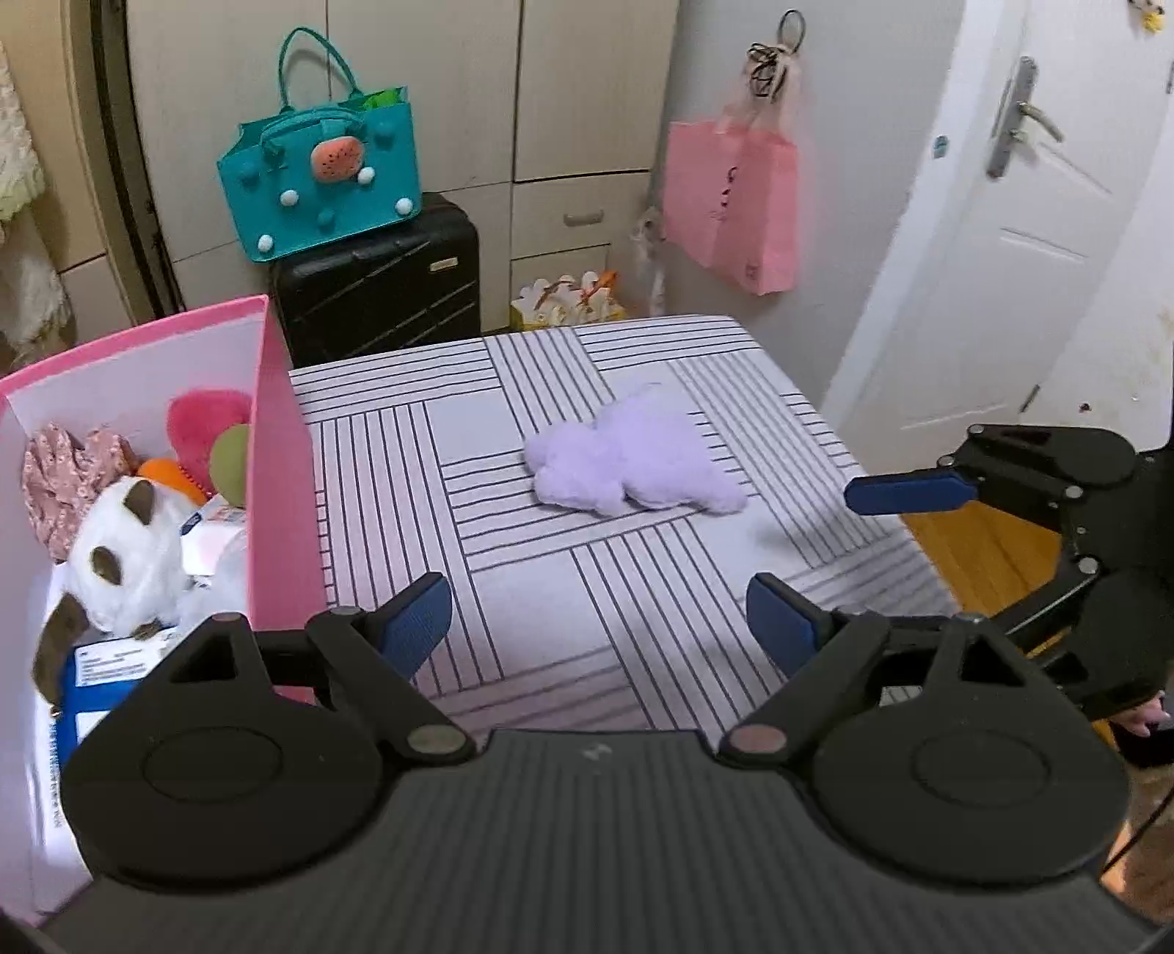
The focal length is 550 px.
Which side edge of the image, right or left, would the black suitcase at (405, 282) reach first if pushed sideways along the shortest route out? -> left
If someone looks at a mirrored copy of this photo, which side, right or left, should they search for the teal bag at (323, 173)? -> right
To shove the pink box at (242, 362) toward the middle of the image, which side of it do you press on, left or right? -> left
